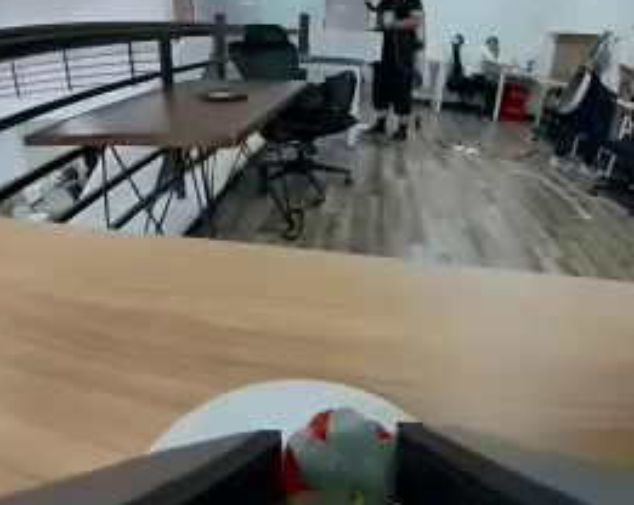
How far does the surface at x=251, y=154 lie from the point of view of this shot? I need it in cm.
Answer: About 266.2 cm.
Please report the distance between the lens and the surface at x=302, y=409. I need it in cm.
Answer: Approximately 18.0 cm.
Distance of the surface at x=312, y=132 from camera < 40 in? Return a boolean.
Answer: false
